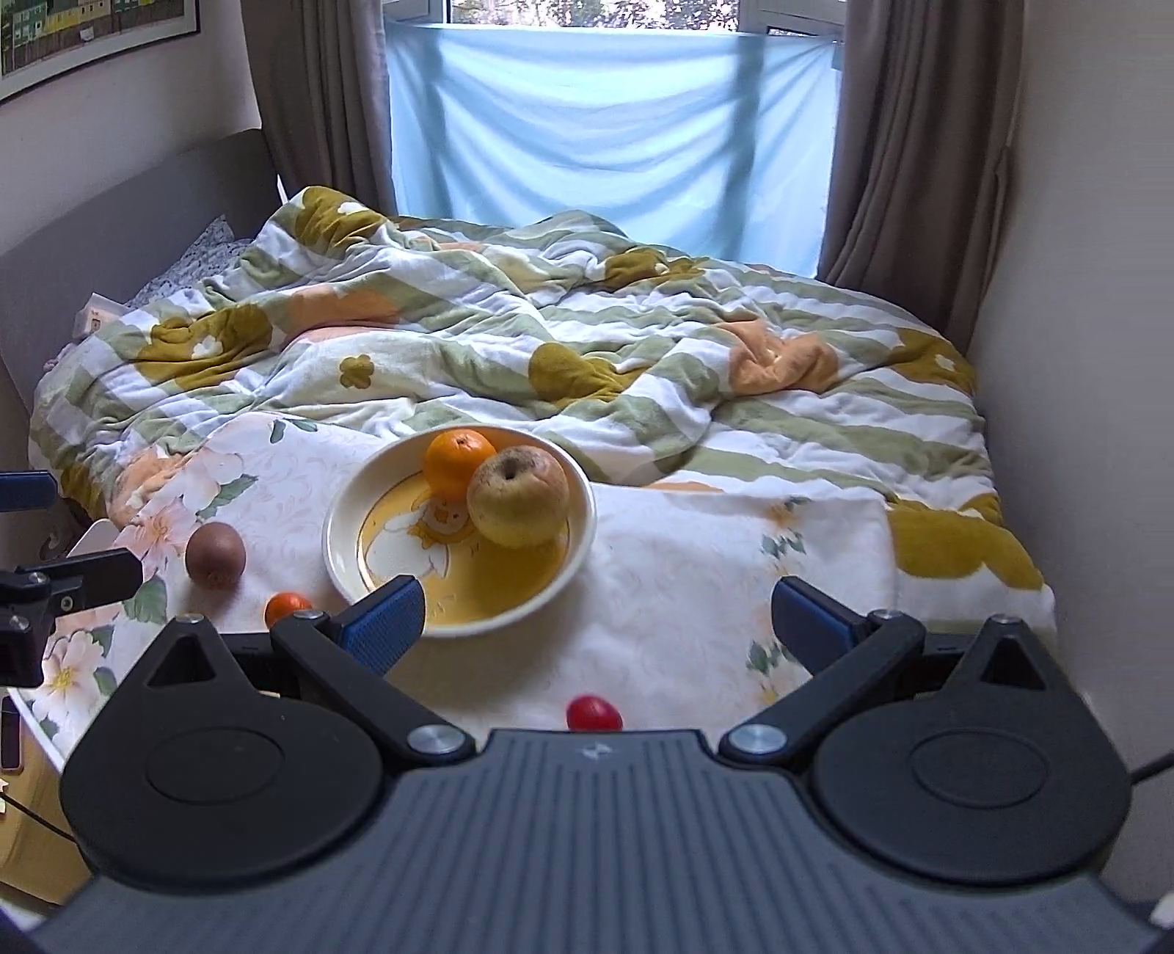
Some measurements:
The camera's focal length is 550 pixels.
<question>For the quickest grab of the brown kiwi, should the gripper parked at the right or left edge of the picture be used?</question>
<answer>Left</answer>
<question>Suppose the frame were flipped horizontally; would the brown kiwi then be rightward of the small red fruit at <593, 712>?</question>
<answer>Yes</answer>
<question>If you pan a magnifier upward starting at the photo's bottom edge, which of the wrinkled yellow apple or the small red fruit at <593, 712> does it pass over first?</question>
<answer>The small red fruit</answer>
